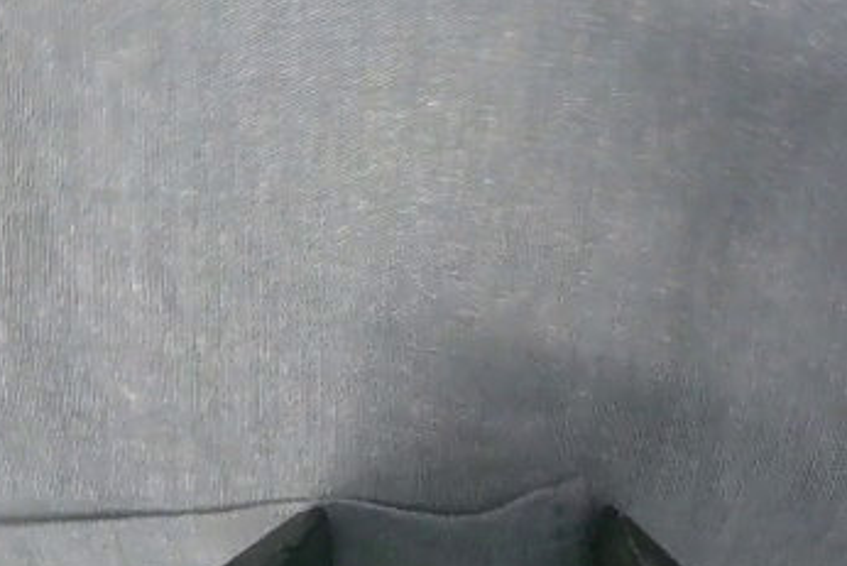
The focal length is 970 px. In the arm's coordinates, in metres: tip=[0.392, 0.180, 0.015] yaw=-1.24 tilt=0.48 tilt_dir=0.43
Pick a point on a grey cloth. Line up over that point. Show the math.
Grey cloth: at (466, 189)
Going straight down, the gripper lands at: (460, 535)
Offset right in the image ≈ 0.002 m
Offset up in the image ≈ 0.052 m
Image right, in the arm's axes = (cos(yaw), sin(yaw)) = (cos(-1.24), sin(-1.24)) = (0.325, -0.946)
Image up, in the arm's axes = (-sin(yaw), cos(yaw)) = (0.946, 0.325)
Move = offset right × image right + offset up × image up = 0.002 × (0.325, -0.946) + 0.052 × (0.946, 0.325) = (0.050, 0.015) m
New position = tip + move = (0.392, 0.180) + (0.050, 0.015) = (0.442, 0.195) m
Length of the move = √(0.050² + 0.015²) = 0.052 m
Already lined up (within 0.02 m)? 0.052 ≥ 0.02, so no
